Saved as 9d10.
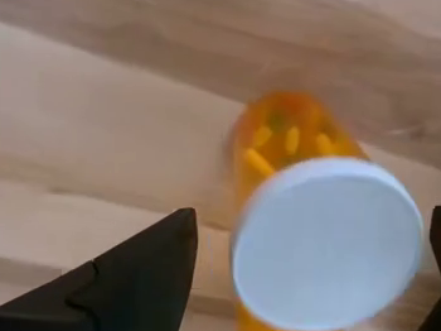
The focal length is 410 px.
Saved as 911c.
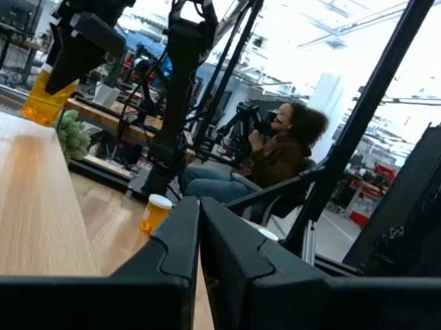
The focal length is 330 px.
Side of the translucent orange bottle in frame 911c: left.
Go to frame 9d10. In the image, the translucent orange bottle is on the right.
